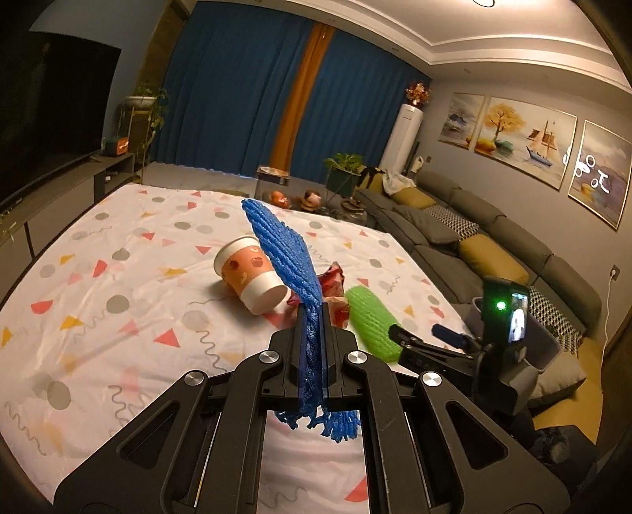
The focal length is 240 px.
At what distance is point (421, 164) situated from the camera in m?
2.993

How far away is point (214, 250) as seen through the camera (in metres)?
0.368

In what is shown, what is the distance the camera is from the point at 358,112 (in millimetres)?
2909

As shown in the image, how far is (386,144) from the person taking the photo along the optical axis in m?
3.236

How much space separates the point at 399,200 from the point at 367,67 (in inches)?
79.26

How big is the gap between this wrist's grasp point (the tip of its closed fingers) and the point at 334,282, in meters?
0.139

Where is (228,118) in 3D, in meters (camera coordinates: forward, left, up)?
(2.594, 1.084, 1.707)

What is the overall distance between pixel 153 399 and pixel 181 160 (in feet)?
10.850

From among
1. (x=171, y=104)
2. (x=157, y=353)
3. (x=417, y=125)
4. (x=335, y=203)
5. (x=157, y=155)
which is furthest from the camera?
(x=417, y=125)

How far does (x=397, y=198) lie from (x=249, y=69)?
2452 millimetres

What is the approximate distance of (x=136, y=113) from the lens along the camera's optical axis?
139.2 cm

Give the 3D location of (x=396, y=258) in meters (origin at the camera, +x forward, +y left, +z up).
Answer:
(0.579, -0.207, -0.017)

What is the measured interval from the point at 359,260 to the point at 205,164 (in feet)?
9.917

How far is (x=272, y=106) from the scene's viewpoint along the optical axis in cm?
265.4

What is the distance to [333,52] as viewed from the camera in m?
2.388

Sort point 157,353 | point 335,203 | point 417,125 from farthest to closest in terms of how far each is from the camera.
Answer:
point 417,125
point 335,203
point 157,353

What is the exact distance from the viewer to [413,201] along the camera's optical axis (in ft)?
7.732

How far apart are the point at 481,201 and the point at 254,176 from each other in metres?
2.749

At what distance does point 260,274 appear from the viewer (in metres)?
0.267

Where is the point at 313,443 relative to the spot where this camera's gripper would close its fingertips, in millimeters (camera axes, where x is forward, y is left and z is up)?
(34, 0, -135)

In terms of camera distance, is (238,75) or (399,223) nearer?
(399,223)

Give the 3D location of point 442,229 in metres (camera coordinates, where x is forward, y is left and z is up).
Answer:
(1.832, -1.095, 0.188)

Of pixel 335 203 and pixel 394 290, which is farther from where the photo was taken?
pixel 335 203

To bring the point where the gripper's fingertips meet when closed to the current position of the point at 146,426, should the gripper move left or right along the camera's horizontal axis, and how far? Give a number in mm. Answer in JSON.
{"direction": "left", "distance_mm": 44}

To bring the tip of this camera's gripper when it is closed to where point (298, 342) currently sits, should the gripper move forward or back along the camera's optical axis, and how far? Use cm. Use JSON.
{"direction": "back", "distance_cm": 4.4}

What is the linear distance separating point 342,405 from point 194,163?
3.367 meters
